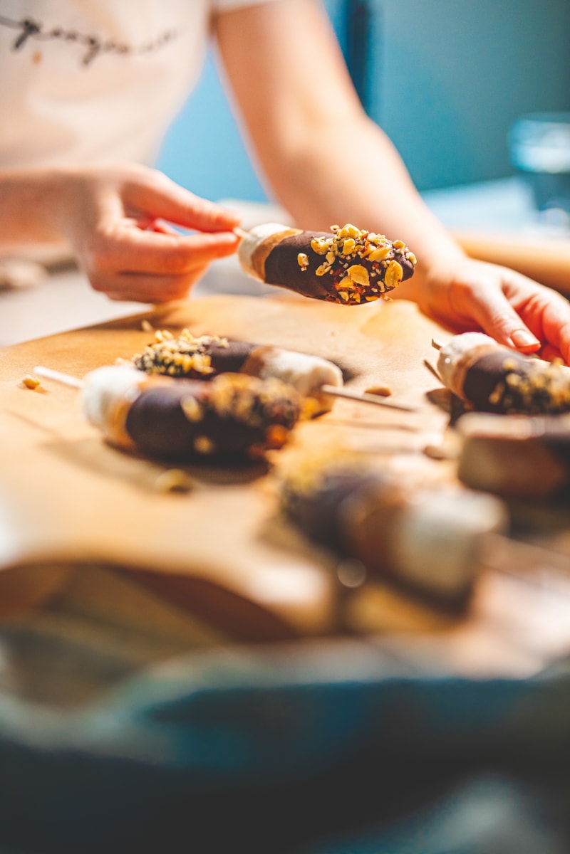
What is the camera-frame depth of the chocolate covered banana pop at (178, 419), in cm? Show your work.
Edge pixels: (81, 404), (299, 419)
Actual size across the view ≈ 9.3 cm
Size in the image = √((299 - 81)² + (419 - 404)²) = 219 px
Focal length ≈ 1300 px
Depth = focal length · actual size / size in the image = 1300 · 9.3 / 219 = 55.2 cm
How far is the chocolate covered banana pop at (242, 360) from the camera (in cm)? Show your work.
Edge pixels: (146, 347), (333, 400)
Actual size across the view ≈ 9.4 cm
Size in the image = √((333 - 146)² + (400 - 347)²) = 194 px
Depth = focal length · actual size / size in the image = 1300 · 9.4 / 194 = 63.0 cm
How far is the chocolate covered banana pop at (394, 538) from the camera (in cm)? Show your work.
Edge pixels: (288, 476), (482, 567)
Actual size across the view ≈ 8.0 cm
Size in the image = √((482 - 288)² + (567 - 476)²) = 214 px
Depth = focal length · actual size / size in the image = 1300 · 8.0 / 214 = 48.6 cm
